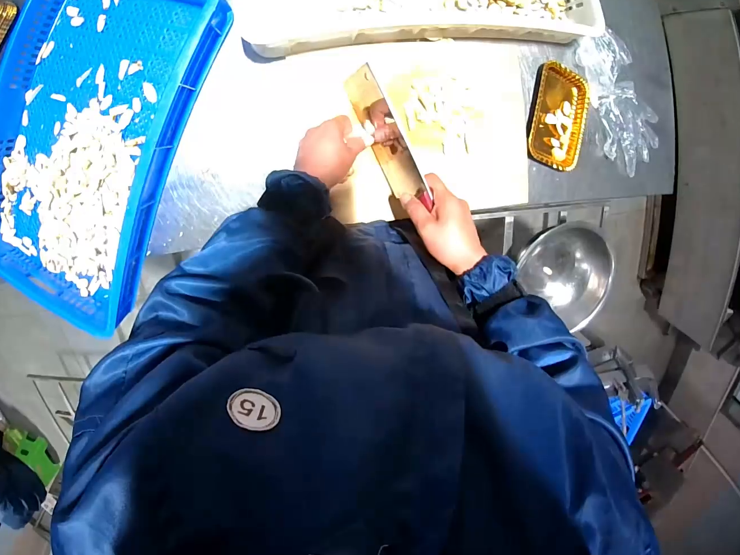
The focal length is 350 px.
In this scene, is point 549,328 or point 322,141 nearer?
point 549,328

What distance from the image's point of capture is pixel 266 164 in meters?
0.50

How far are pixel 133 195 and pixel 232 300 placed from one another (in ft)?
0.83

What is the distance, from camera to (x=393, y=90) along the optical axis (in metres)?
0.48

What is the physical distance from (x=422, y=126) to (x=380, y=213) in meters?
0.15

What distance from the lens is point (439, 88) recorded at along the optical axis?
1.526 ft

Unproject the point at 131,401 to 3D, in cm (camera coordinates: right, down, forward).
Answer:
(-14.7, 8.0, 17.1)

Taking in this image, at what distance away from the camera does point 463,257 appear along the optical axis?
16.24 inches

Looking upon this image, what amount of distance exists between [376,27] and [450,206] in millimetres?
291

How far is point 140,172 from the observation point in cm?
37.9

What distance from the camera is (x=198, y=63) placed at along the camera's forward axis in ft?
1.29

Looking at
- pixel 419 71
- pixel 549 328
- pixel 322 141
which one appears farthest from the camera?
pixel 419 71

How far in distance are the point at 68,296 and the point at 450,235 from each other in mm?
658

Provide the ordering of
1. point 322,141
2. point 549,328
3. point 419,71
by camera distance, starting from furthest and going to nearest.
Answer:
point 419,71
point 322,141
point 549,328

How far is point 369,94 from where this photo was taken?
46.4cm

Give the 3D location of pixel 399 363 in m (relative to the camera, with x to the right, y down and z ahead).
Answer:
(0.019, 0.055, 0.219)

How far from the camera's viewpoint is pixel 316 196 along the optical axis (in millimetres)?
373

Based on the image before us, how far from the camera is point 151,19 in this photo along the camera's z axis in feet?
1.17

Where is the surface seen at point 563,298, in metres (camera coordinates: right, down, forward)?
(0.581, 0.070, 0.931)

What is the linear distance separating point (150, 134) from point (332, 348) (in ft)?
1.22

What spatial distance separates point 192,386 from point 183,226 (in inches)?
16.54

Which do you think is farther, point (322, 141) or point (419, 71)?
point (419, 71)
